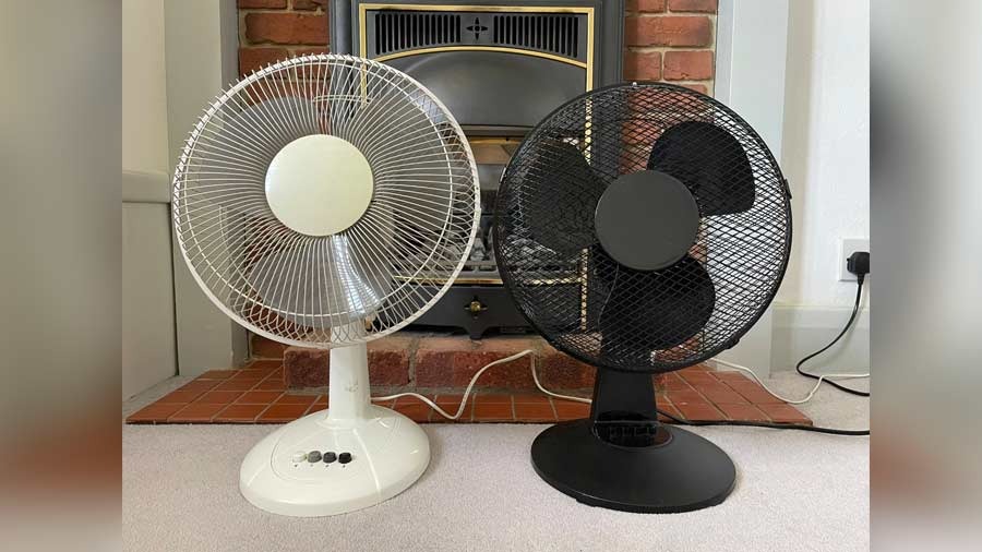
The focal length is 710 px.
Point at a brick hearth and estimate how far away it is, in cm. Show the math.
Position in the image: (443, 381)
Edges: (127, 419), (803, 419)
Apparent span = 803 - 127 = 676 px
Physical span: about 95.9 cm
Distance from the camera = focal length * physical span / apparent span = 710 * 95.9 / 676 = 100.7 cm
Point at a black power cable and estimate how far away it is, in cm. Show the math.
Position in the image: (770, 426)
Edges: (657, 410), (869, 432)
Apparent span = sqrt((869 - 657)^2 + (432 - 410)^2) = 213 px
Physical span: about 27.0 cm
Distance from the camera = focal length * physical span / apparent span = 710 * 27.0 / 213 = 90.0 cm
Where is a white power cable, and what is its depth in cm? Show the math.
Position in the image: (586, 402)
Edges: (372, 397), (865, 375)
Apparent span = sqrt((865 - 372)^2 + (397 - 375)^2) = 493 px
Physical span: about 69.6 cm
Distance from the camera = focal length * physical span / apparent span = 710 * 69.6 / 493 = 100.2 cm
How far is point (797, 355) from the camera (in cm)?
119.2
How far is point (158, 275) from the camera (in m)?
1.08
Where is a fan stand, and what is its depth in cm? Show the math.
Position in the image: (632, 455)
Edges: (540, 433), (734, 481)
Apparent span = sqrt((734 - 540)^2 + (481 - 433)^2) = 200 px
Physical span: about 21.2 cm
Distance from the camera = focal length * physical span / apparent span = 710 * 21.2 / 200 = 75.3 cm
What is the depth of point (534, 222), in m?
0.68
